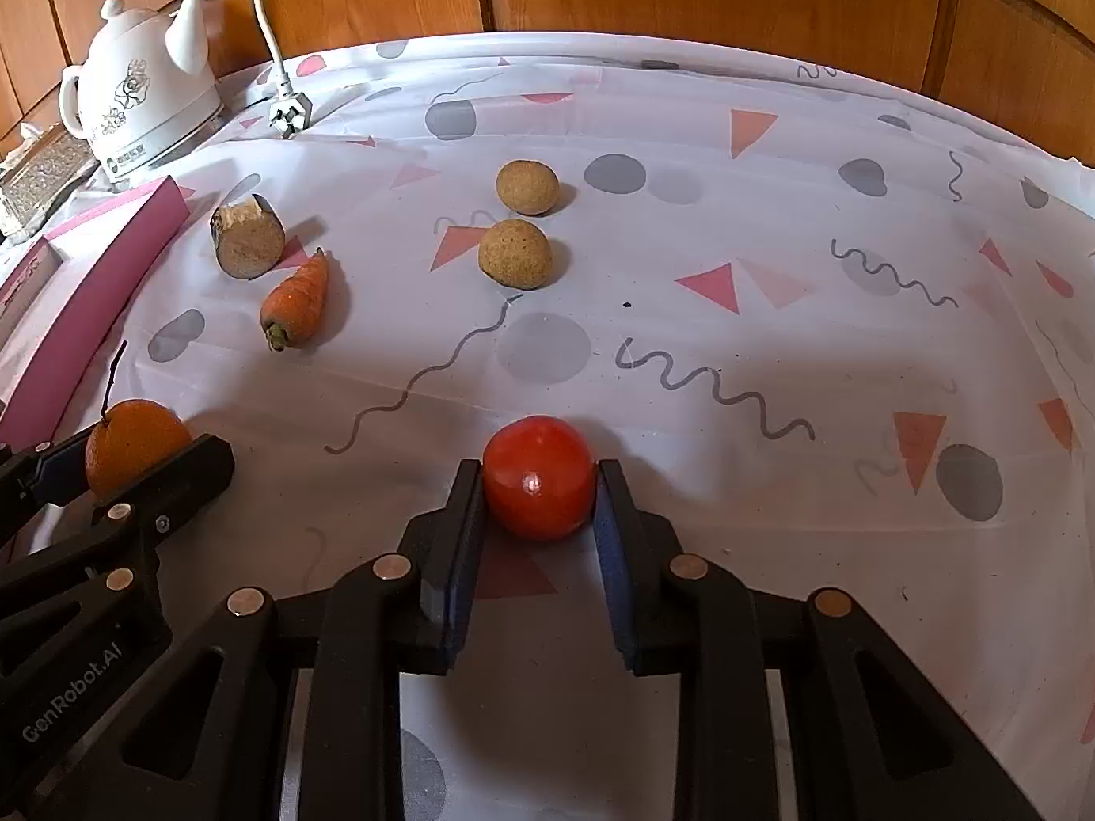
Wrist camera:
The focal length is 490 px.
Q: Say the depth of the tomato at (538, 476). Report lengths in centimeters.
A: Roughly 10.8 cm.
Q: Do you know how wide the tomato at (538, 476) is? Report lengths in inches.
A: My estimate is 1.0 in.
